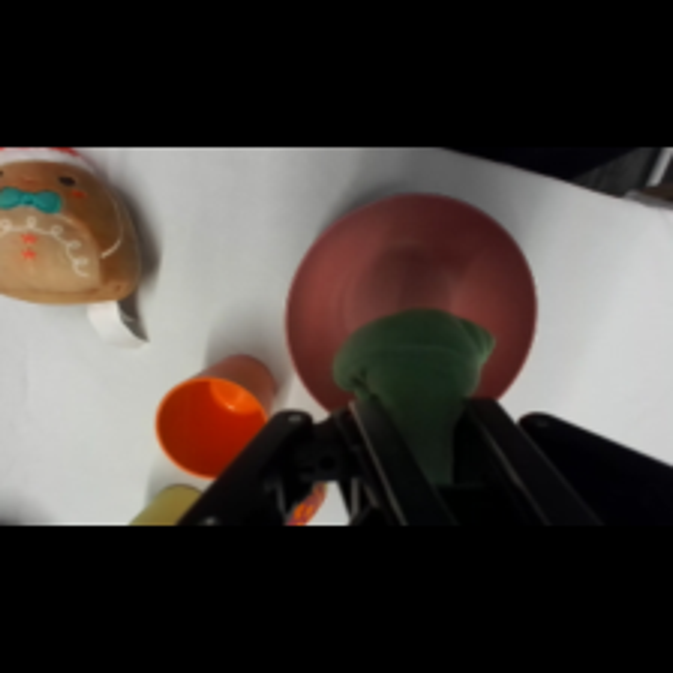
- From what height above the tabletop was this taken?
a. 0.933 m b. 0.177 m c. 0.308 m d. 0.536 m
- c
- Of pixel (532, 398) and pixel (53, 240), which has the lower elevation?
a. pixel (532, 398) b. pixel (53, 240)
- a
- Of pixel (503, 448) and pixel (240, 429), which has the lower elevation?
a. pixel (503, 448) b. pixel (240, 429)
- b
